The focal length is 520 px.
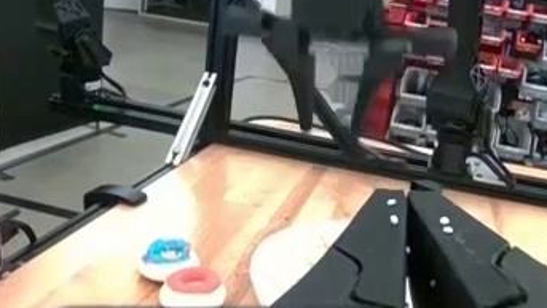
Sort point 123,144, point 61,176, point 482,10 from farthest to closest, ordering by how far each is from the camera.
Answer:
1. point 123,144
2. point 61,176
3. point 482,10

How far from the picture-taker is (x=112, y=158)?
3.05m

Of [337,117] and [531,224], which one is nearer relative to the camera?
[531,224]

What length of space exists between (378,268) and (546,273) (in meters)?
0.02

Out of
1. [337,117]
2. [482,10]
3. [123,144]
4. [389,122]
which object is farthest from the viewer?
[123,144]

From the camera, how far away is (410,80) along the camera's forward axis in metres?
2.27

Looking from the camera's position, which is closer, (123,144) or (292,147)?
(292,147)

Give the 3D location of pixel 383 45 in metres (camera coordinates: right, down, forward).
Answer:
(0.082, -0.080, 0.372)

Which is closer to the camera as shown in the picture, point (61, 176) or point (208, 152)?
point (208, 152)

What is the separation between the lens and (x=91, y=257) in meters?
0.49

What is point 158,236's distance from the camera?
530 mm

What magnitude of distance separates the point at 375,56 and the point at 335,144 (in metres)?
0.42

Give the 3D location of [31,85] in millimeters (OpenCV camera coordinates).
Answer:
(-1278, -375, 2956)

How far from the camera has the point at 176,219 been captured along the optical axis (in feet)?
1.87

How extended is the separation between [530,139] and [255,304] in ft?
6.46

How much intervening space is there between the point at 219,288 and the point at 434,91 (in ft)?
1.34

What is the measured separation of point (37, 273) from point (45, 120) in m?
2.86

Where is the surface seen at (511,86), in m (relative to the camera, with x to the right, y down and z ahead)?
(0.999, -0.278, 2.038)

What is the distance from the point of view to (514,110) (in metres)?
2.07

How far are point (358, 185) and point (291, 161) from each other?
115 mm

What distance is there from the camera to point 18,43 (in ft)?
9.28

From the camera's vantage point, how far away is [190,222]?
0.56m

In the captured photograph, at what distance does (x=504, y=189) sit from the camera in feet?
2.30
